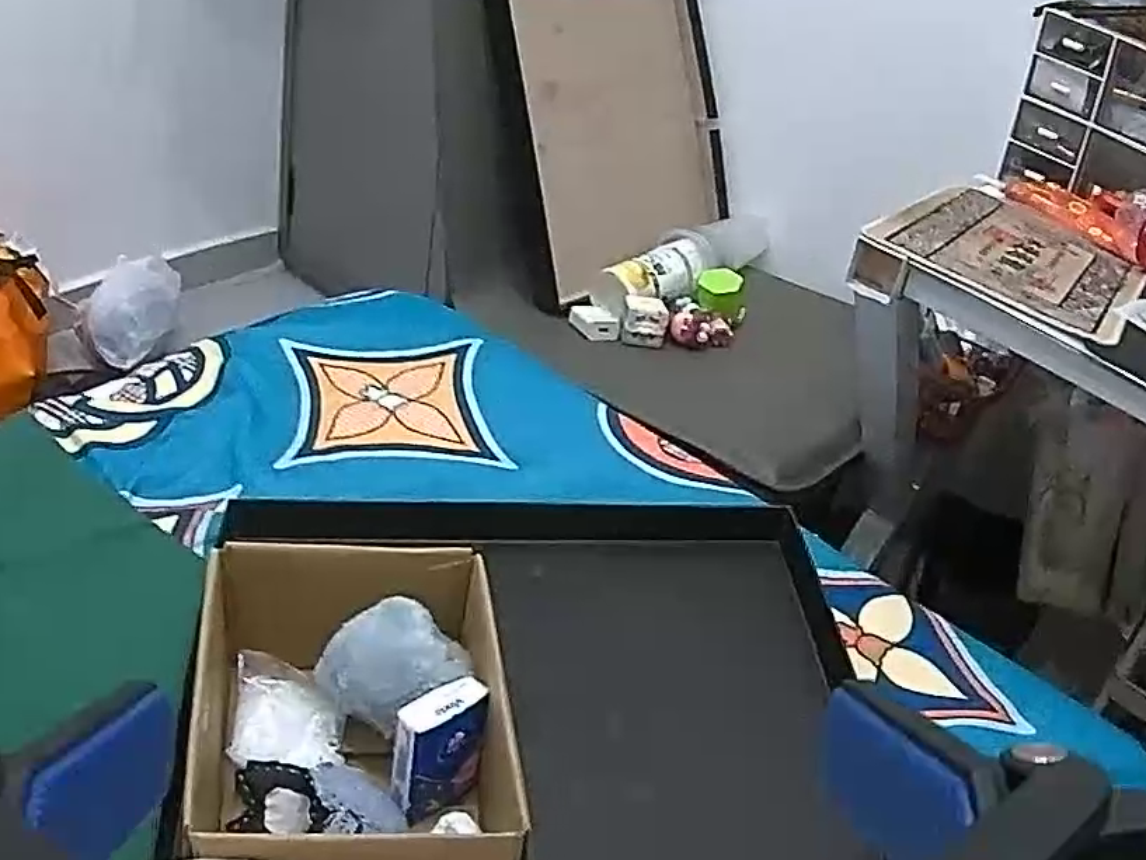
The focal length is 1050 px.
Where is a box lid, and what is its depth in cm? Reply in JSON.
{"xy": [599, 107], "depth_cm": 114.9}
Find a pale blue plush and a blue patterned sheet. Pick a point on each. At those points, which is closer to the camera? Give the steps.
Pale blue plush: at (392, 648), depth: about 52.6 cm
Blue patterned sheet: at (376, 390), depth: about 89.0 cm
Compare the depths: 52.6 < 89.0
Closer to the camera: pale blue plush
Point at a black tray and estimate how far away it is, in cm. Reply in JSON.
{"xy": [655, 699], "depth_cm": 62.9}
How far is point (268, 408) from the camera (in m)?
0.85
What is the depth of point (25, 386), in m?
1.48
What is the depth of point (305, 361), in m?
0.92
